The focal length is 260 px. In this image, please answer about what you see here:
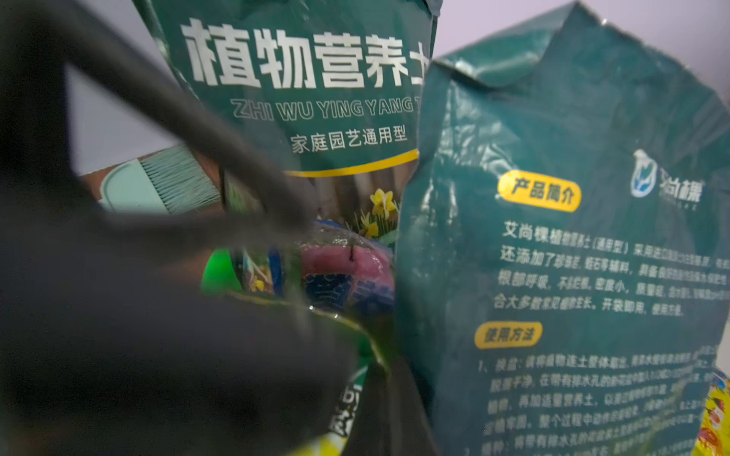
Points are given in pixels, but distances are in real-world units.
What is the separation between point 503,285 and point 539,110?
0.055 metres

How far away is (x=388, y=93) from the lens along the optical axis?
18.5cm

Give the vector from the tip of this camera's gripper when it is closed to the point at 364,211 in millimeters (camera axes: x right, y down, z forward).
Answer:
(-10, -63, 95)

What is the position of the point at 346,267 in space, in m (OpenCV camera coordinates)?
(-0.014, 0.020, 0.141)

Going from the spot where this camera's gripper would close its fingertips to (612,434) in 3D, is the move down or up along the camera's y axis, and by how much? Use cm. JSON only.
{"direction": "down", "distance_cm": 3.7}

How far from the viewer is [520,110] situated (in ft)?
0.263

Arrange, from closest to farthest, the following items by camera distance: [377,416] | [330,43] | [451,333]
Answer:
[377,416] < [451,333] < [330,43]

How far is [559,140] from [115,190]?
483 millimetres

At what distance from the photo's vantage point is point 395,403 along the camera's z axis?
7.0 centimetres

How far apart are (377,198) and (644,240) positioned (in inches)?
5.53

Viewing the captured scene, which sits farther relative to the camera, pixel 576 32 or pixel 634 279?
pixel 634 279

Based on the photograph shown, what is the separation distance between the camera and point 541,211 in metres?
0.086

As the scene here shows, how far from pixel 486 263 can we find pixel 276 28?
0.165 meters

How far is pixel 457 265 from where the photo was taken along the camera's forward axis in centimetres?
8.7

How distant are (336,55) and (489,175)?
0.135 m

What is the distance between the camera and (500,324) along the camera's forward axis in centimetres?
9.2

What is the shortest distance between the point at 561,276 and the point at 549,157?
1.61 inches

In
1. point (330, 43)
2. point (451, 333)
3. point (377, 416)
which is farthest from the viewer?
point (330, 43)

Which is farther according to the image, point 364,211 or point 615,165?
point 364,211

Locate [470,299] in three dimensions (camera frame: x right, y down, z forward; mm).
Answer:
(34, 23, 89)

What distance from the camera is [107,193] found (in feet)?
1.110

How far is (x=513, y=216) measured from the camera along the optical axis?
0.085 m

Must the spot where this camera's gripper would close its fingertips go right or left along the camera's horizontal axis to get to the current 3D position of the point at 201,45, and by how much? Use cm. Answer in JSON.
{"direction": "left", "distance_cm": 9.6}

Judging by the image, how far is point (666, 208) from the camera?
0.100 m

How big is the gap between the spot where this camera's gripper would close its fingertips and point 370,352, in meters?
0.013

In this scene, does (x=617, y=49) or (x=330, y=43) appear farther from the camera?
(x=330, y=43)

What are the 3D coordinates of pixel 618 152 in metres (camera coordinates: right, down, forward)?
(0.088, -0.026, 0.091)
